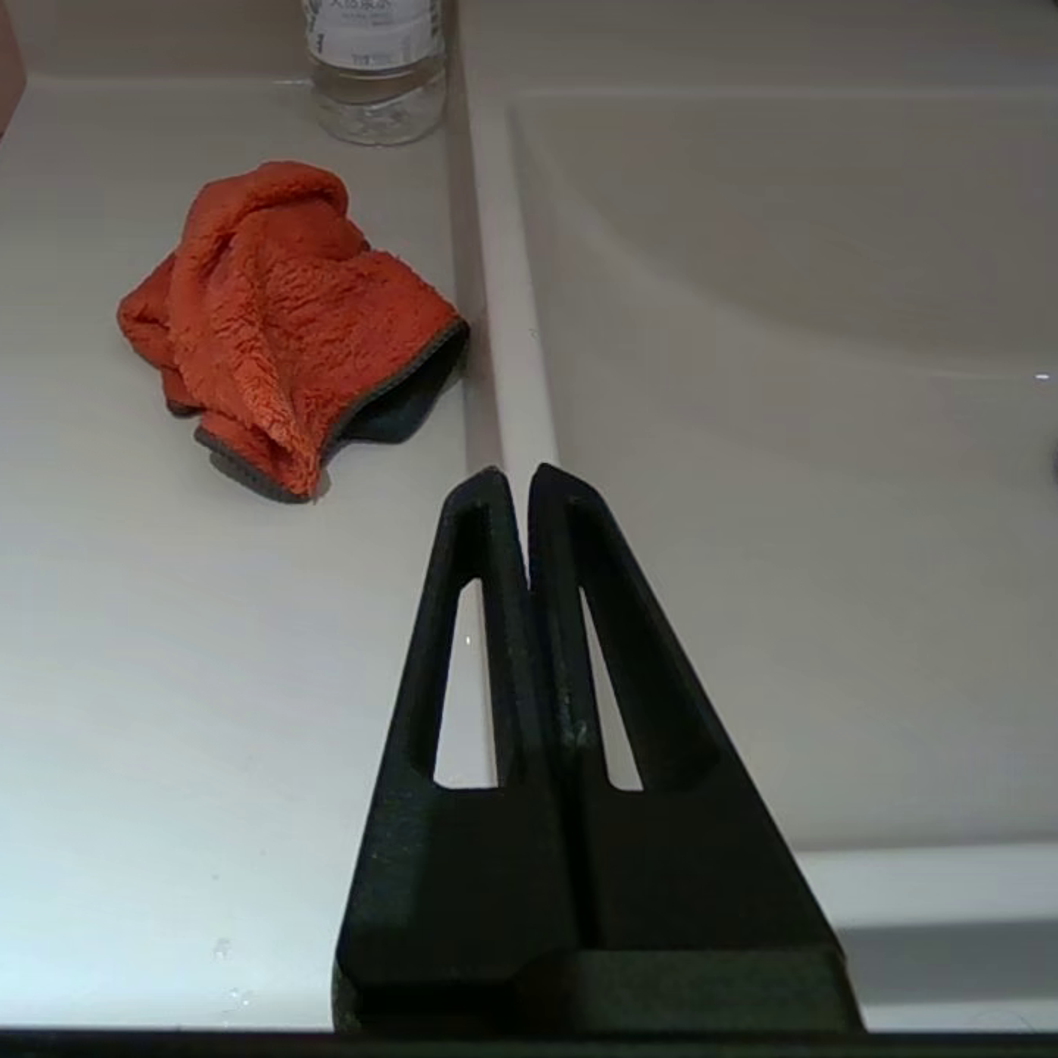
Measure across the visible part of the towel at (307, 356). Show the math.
Physical span ≈ 10.2 cm
Edge pixels: (183, 219), (386, 444)
Span in the image = sqrt((386 - 183)^2 + (444 - 219)^2) = 303 px
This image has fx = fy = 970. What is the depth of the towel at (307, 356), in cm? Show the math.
Depth = focal length * physical span / span in the image = 970 * 10.2 / 303 = 32.7 cm
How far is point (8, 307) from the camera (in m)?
0.394
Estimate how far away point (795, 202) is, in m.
0.432
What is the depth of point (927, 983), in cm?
22.3
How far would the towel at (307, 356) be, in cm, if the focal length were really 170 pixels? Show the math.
Depth = focal length * physical span / span in the image = 170 * 10.2 / 303 = 5.7 cm
